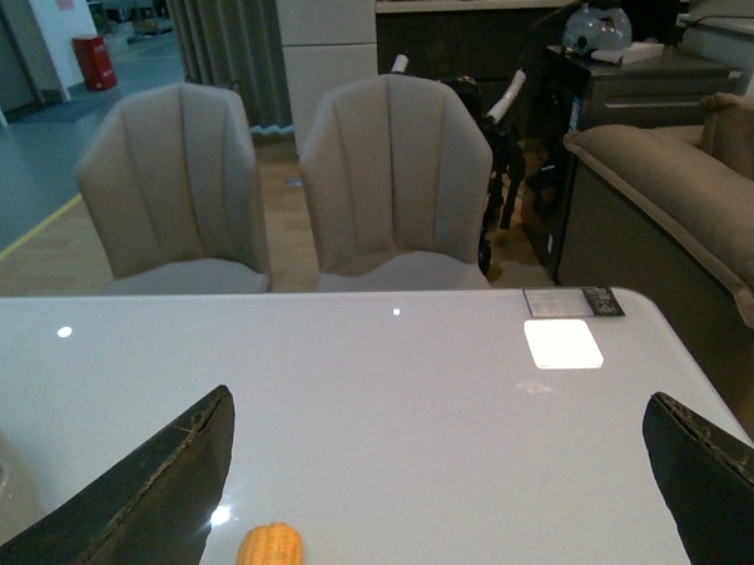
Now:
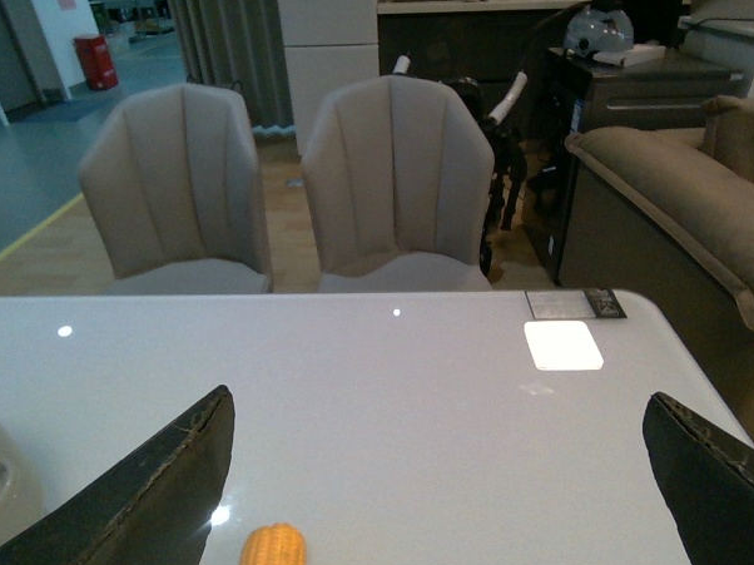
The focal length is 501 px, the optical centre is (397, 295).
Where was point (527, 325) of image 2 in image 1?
[527, 323]
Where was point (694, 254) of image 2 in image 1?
[693, 252]
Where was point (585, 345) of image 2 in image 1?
[584, 343]
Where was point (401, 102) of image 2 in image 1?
[399, 101]
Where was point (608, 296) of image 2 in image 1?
[606, 294]
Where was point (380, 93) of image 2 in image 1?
[378, 92]
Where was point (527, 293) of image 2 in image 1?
[525, 292]
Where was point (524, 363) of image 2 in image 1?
[523, 362]
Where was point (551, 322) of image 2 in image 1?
[550, 321]
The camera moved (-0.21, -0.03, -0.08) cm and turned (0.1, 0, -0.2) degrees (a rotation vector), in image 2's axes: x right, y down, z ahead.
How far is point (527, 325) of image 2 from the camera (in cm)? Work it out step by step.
In image 1: (527, 323)
Lens distortion: small
With the camera's turn undone = (527, 323) rotated by (-0.1, 0, 0.2) degrees = (527, 324)
Shift in y = 324 - 325 = -1 px, too small to triangulate
Depth by eye ≈ 72.6 cm
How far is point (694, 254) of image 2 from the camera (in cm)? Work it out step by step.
In image 1: (693, 252)
Lens distortion: small
With the camera's turn undone = (693, 252) rotated by (-0.1, 0, 0.2) degrees = (693, 254)
Shift in x = 693 - 694 = -1 px, too small to triangulate
Depth by eye ≈ 111.2 cm
